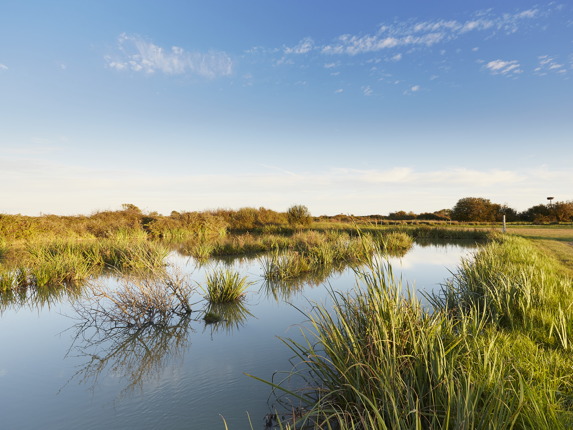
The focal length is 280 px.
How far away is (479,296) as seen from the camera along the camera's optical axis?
4493 mm

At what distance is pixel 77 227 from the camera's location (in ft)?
59.2

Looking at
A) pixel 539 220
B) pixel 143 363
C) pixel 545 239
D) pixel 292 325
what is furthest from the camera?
pixel 539 220

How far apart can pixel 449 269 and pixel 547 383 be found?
2.94 m

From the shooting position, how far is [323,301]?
571 cm

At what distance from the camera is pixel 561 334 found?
3.11m

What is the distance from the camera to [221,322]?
5.00m

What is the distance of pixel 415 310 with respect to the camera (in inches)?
93.3

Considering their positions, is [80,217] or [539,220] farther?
[539,220]

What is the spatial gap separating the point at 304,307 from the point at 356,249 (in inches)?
198

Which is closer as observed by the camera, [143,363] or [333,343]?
[333,343]

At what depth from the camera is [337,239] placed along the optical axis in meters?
13.1

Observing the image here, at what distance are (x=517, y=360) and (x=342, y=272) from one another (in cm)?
627

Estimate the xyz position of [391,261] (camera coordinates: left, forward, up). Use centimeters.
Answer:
(-410, 1067, -184)

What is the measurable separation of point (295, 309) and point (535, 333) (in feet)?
12.3

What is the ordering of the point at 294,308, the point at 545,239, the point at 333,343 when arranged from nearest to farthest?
the point at 333,343 → the point at 294,308 → the point at 545,239

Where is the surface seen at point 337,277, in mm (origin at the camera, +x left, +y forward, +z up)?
(-1475, 7987, -1810)

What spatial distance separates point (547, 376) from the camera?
90.4 inches

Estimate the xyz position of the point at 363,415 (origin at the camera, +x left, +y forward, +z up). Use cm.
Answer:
(-57, 202, -148)

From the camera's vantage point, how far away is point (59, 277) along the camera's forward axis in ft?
25.4

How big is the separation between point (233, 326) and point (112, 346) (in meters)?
1.76

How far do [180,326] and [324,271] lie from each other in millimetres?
5001

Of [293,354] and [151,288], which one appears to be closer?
[293,354]
